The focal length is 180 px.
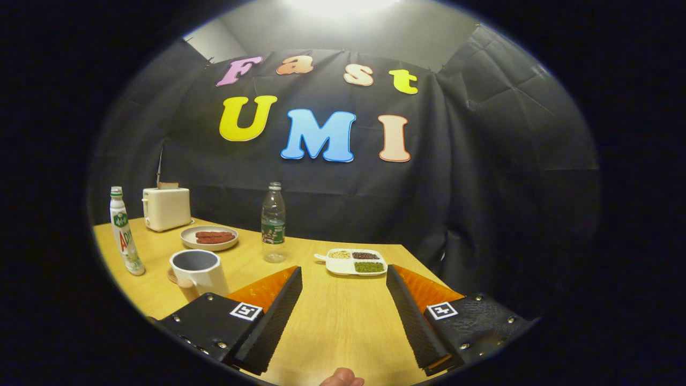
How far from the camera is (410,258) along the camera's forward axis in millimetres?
480

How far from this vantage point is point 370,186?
833mm

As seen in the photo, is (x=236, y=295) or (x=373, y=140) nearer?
(x=236, y=295)

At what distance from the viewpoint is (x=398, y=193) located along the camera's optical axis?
0.85 m

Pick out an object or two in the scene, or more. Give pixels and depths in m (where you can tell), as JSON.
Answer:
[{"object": "desk", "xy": [332, 316], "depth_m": 0.215}, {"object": "coaster", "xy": [172, 276]}]

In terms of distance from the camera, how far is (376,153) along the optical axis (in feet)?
2.73

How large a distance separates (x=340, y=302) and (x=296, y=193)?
0.61m

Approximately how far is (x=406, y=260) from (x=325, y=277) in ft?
0.79

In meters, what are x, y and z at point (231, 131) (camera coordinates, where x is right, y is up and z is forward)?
(-0.599, 0.402, 0.694)

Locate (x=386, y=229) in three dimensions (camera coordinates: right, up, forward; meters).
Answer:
(0.196, -0.170, 0.860)

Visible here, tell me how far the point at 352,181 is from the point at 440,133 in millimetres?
589

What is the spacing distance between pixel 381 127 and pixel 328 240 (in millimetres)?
706

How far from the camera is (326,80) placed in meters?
0.77

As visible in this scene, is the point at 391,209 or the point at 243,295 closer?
the point at 243,295

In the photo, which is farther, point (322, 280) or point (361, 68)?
point (361, 68)

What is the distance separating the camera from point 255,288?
0.10 metres

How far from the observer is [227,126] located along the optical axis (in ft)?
2.24

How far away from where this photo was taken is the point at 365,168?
827 mm
